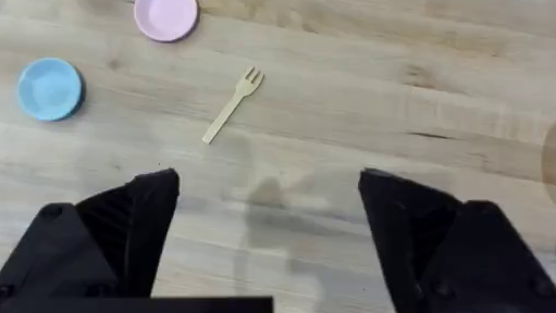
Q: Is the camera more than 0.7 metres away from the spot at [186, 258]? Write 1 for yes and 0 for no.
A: 0
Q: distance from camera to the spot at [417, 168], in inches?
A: 19.3
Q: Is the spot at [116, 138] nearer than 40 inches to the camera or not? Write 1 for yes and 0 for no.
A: 1
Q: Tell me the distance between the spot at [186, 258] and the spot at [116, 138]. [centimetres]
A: 17.1
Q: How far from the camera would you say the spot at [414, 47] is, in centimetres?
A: 49.9
